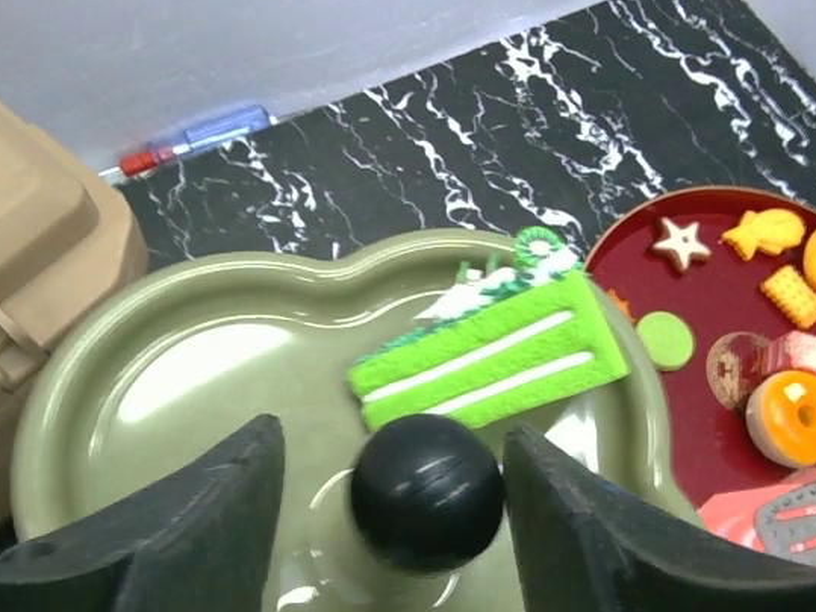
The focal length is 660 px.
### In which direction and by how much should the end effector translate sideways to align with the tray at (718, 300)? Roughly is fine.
For the tray at (718, 300): 10 in to the right.

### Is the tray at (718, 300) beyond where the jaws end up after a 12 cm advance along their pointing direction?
yes

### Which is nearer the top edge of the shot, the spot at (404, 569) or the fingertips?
The fingertips are nearer the top of the shot than the spot at (404, 569).

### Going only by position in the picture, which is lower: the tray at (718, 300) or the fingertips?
The fingertips are lower in the picture.

